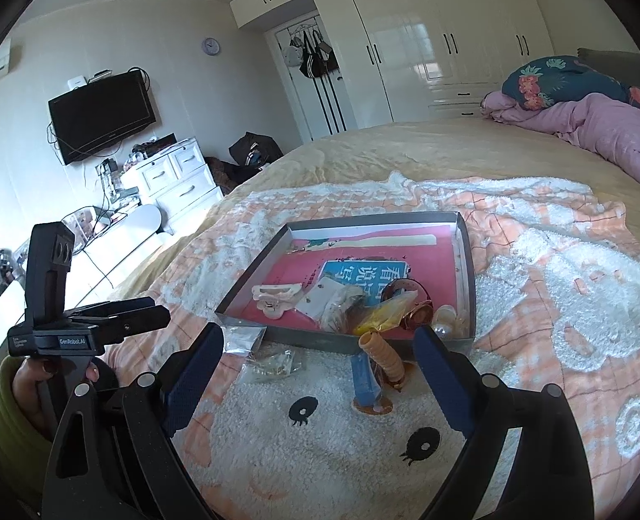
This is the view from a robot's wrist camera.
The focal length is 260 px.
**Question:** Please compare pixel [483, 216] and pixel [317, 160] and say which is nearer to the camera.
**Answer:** Pixel [483, 216]

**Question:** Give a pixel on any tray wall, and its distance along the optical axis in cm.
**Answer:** [303, 339], 26.5 cm

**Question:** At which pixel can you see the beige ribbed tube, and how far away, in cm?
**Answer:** [385, 355], 19.1 cm

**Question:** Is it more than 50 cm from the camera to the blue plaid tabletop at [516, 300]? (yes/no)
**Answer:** The camera can't see the blue plaid tabletop from here.

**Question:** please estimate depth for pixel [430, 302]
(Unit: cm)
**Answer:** 24.7 cm

